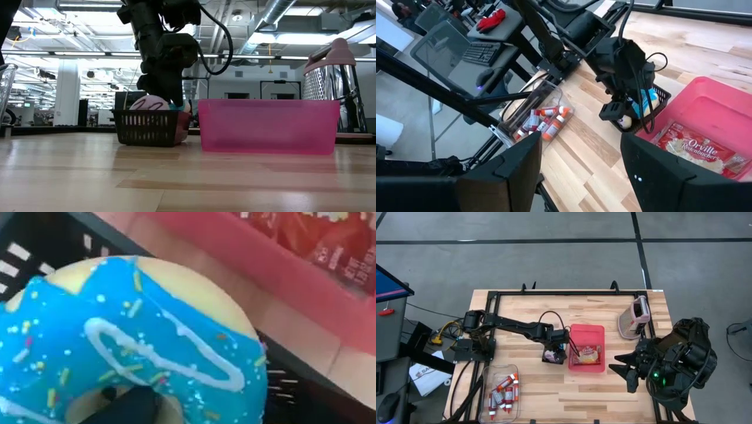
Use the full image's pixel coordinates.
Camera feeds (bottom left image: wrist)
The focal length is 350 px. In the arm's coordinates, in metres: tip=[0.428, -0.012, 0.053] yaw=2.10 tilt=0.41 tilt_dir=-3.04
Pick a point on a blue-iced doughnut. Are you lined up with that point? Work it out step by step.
Blue-iced doughnut: pixel (119, 380)
Where the gripper would land: (230, 396)
Gap right in the picture ≈ -0.033 m
Gap up in the picture ≈ 0.008 m
Picture right, in the arm's axes = (cos(yaw), sin(yaw)) = (cos(2.10), sin(2.10)) = (-0.505, 0.863)
Picture up, in the arm's axes = (-sin(yaw), cos(yaw)) = (-0.863, -0.505)
Move = gap right × picture right + gap up × picture up = -0.033 × (-0.505, 0.863) + 0.008 × (-0.863, -0.505) = (0.010, -0.033) m
New position = tip + move = (0.428, -0.012) + (0.010, -0.033) = (0.438, -0.045) m
Distance to move = √(0.010² + (-0.033)²) = 0.034 m
Lined up (within 0.02 m)? 0.034 ≥ 0.02, so no
